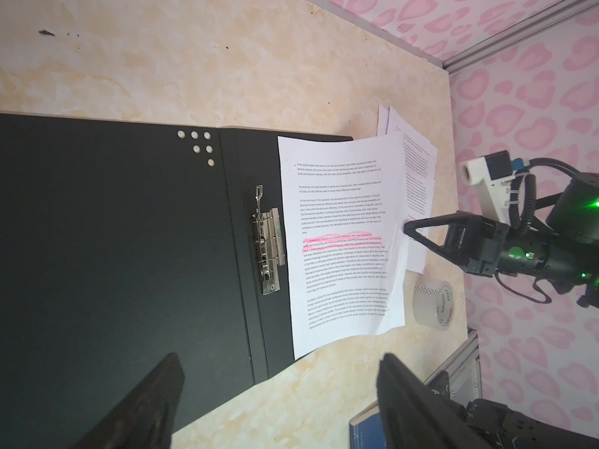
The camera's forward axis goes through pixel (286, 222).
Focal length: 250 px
**What are the coordinates, in cm, of the black folder in a camera-centered frame with axes x right, y down, z forward?**
[-17.1, 3.0, 23.3]

**How far is the metal spine clip from the fingertips along the camera's axes (x right, y down, z forward)? Express x, y, z in cm as the signed offset from the fingertips to it.**
[-1.2, -3.8, 24.0]

